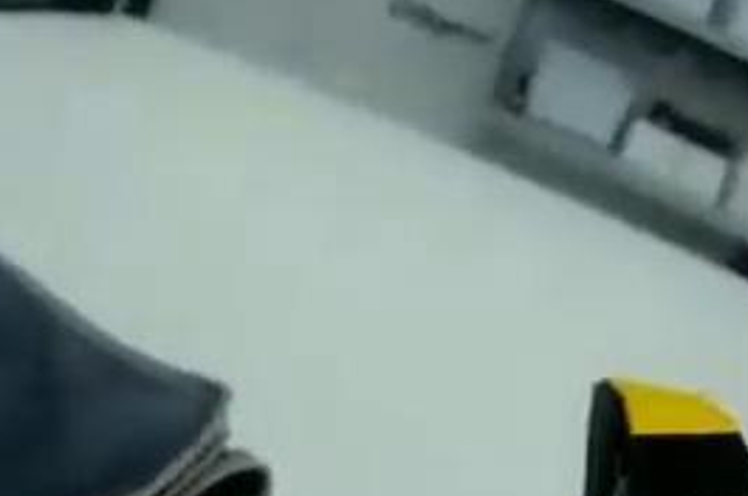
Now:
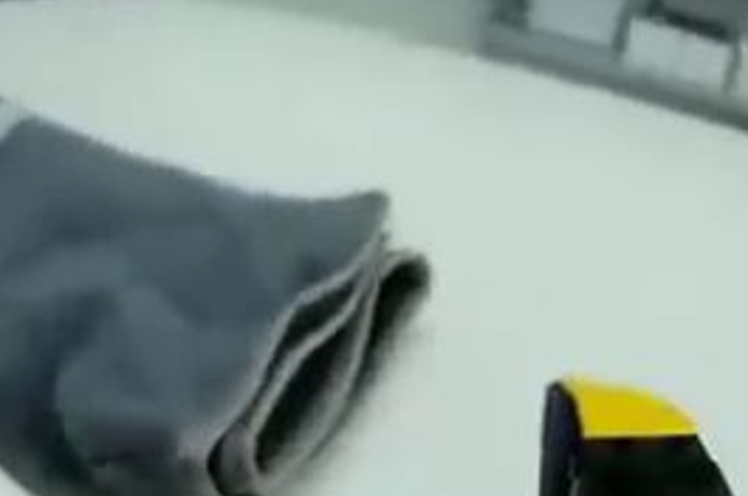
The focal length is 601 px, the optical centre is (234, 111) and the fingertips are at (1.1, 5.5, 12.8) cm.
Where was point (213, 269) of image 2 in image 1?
[22, 432]
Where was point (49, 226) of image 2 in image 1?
out of view
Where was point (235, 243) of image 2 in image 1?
[58, 406]
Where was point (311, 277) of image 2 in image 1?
[112, 480]
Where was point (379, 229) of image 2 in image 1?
[213, 429]
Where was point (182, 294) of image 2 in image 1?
out of view
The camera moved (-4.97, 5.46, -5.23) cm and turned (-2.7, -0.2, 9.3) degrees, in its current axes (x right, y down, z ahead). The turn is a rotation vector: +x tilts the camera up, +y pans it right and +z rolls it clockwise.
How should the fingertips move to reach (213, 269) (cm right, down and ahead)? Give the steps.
Match in image 1: (22, 432)
Lens distortion: too large to triangulate
Depth by eye ≈ 23.9 cm
Right of the camera = (x - centre x) · depth / focal length = (213 - 234) · 23.9 / 601 = -0.8 cm
Down from the camera = (y - centre y) · depth / focal length = (269 - 111) · 23.9 / 601 = 6.3 cm
Offset = (right, down, depth) - fingertips = (-0.8, 6.3, 23.9) - (1.1, 5.5, 12.8) = (-1.9, 0.8, 11.1) cm
Would the fingertips close on that exact spot? no
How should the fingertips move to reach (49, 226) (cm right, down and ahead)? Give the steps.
Match in image 1: out of view, so can't triangulate
Depth by eye ≈ 26.1 cm
Right of the camera ≈ -8.4 cm
Down from the camera ≈ 5.3 cm
Offset = (right, down, depth) - fingertips = (-8.4, 5.3, 26.1) - (1.1, 5.5, 12.8) = (-9.5, -0.2, 13.3) cm
Would the fingertips close on that exact spot? no
